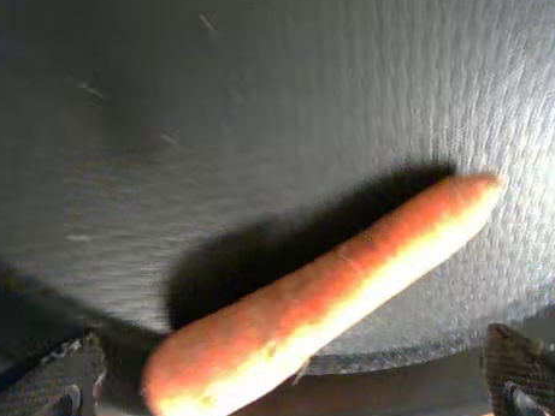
The distance between the lens and the surface at [142, 338] is 14.6 cm.
The surface at [465, 366] lies at a distance from the surface at [317, 186] of about 10.3 cm.
The camera sees the surface at [314, 281] at a depth of 12.5 cm.
Comparing the surface at [465, 366] and the surface at [241, 230], the more distant object is the surface at [465, 366].
A straight line from the surface at [142, 338] to the surface at [465, 344] would be 13.0 cm long.
The surface at [143, 343] is at a depth of 14.7 cm.
Behind the surface at [317, 186], at a greater camera distance, sits the surface at [465, 344], by 3.0 cm.
